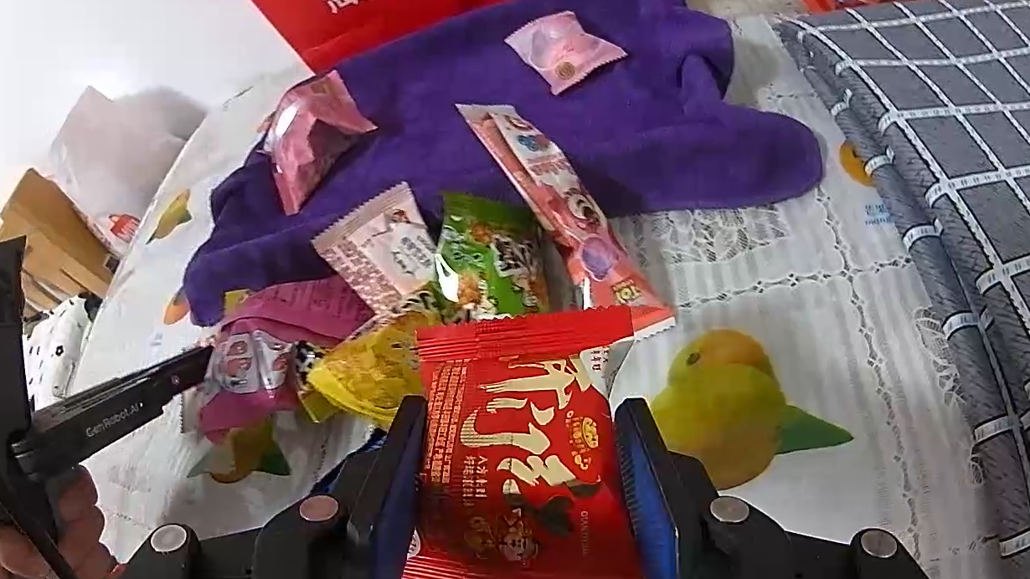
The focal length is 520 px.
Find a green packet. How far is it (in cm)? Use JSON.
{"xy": [488, 258], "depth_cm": 19.6}
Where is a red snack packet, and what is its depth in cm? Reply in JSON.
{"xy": [521, 520], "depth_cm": 9.4}
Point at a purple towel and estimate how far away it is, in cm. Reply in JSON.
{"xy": [651, 134], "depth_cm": 21.4}
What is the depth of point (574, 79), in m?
0.308
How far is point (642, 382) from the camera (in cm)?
19.3
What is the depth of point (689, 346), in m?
0.194
